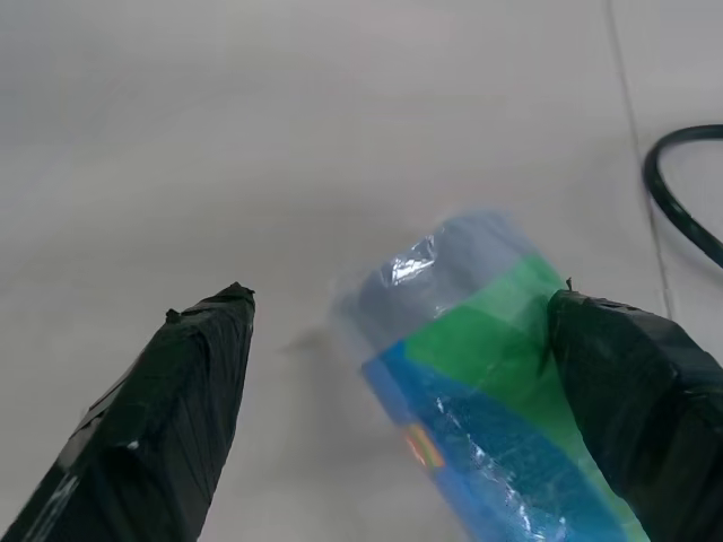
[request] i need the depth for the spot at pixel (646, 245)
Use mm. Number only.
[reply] 148
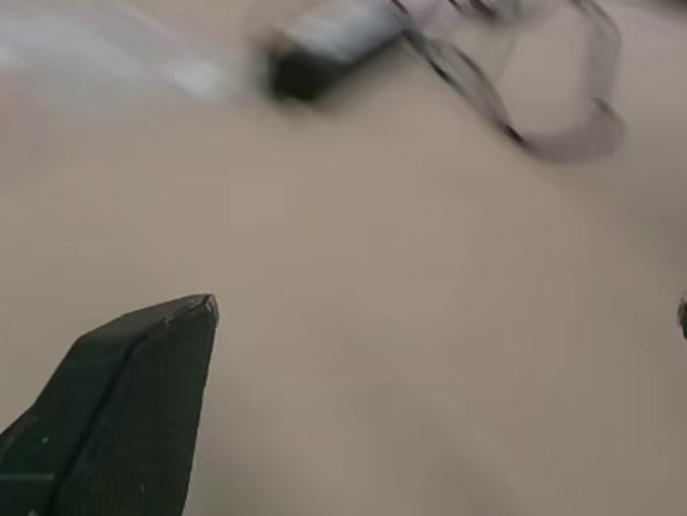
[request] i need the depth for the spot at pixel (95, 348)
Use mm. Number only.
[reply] 76
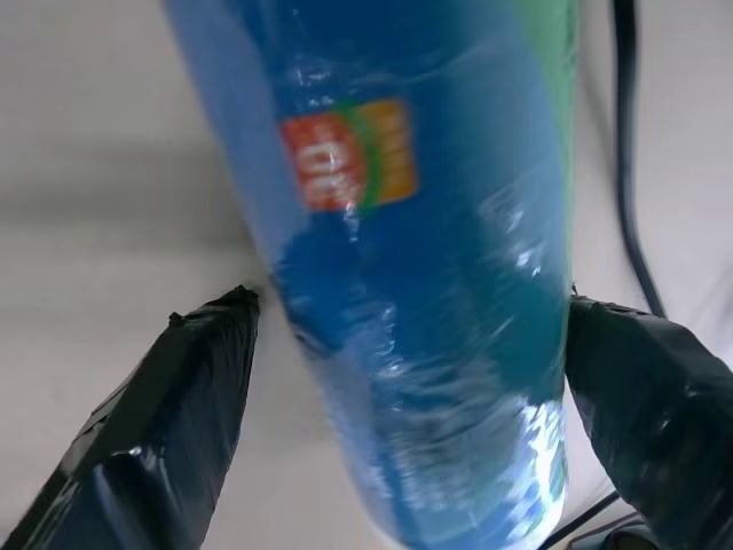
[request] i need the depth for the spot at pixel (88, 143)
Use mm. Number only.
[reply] 78
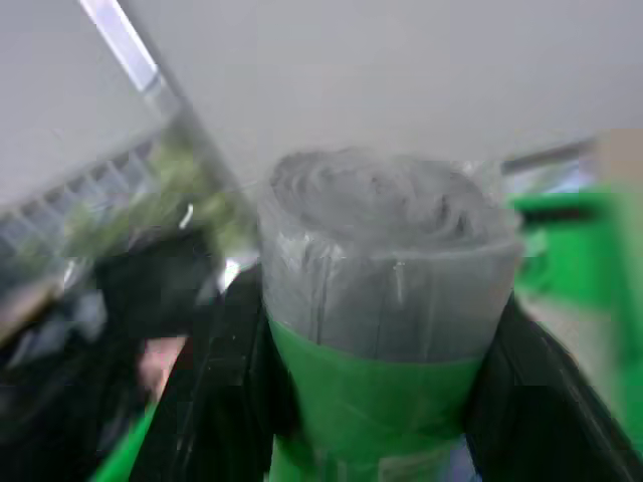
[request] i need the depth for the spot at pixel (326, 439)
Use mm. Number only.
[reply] 66
